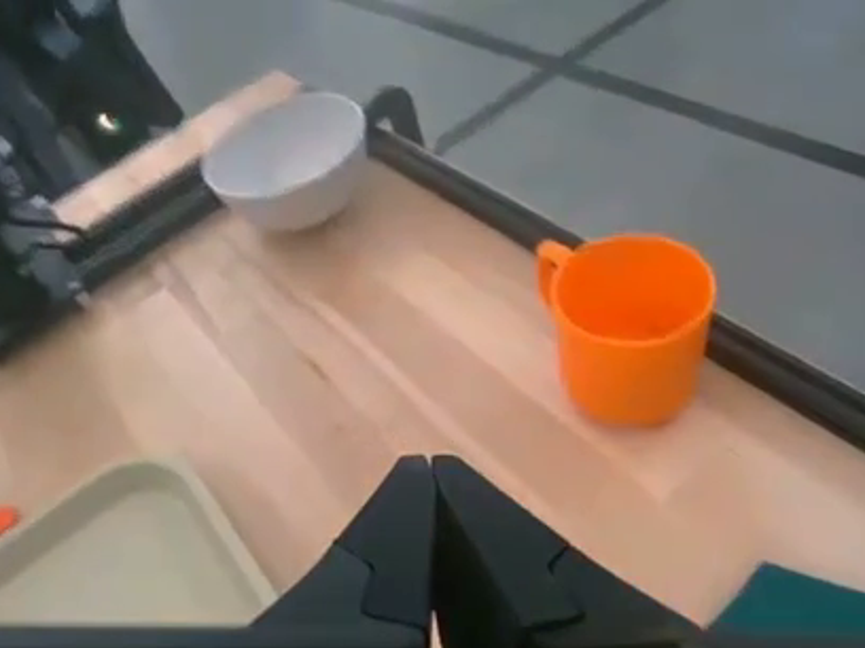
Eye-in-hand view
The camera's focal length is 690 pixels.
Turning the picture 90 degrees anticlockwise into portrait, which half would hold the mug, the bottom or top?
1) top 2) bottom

1)

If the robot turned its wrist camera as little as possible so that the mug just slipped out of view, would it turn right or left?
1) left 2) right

1)

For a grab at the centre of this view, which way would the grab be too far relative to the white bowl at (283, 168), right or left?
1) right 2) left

1)

